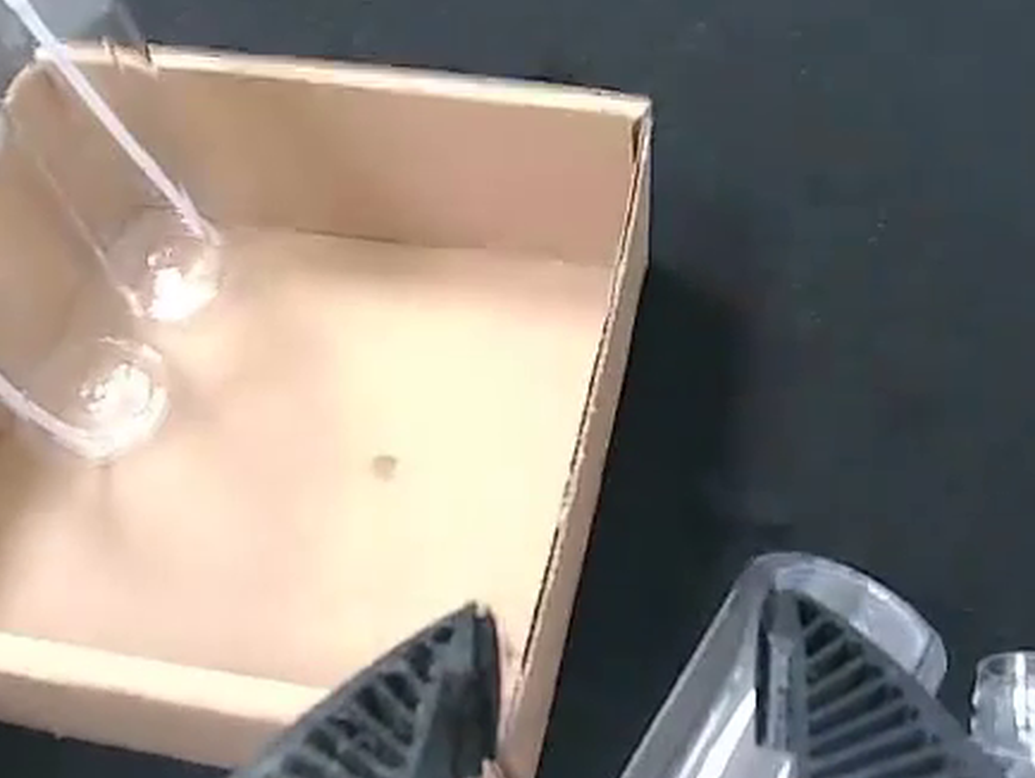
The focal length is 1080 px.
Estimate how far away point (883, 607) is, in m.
0.213
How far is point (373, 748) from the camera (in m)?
0.108
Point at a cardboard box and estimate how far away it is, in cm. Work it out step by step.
Position in the image: (380, 449)
Edge pixels: (153, 749), (287, 61)
Apparent size = √((287 - 153)² + (749 - 61)²) = 701 px
Physical size ≈ 15.0 cm
Distance = focal length × physical size / apparent size = 1080 × 15.0 / 701 = 23.1 cm
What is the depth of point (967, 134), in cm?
29.5
